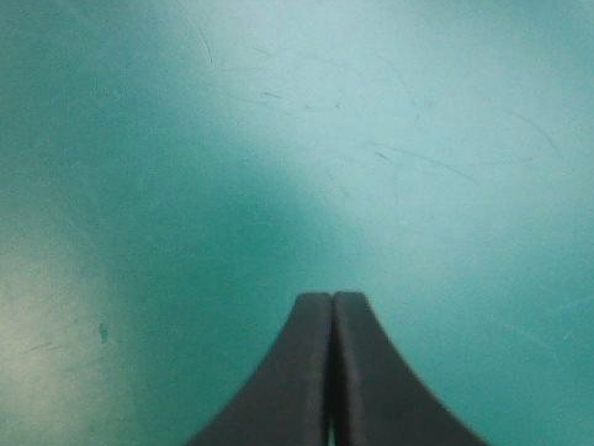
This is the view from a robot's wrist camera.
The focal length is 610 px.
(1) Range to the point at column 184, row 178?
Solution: Approximately 285 millimeters.
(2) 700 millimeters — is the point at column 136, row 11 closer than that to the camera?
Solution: Yes.
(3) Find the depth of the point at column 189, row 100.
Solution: Approximately 282 millimeters.
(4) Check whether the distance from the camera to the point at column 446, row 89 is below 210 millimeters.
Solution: No.
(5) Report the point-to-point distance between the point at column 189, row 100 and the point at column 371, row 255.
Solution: Approximately 112 millimeters.
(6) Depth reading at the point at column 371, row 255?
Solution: Approximately 291 millimeters.
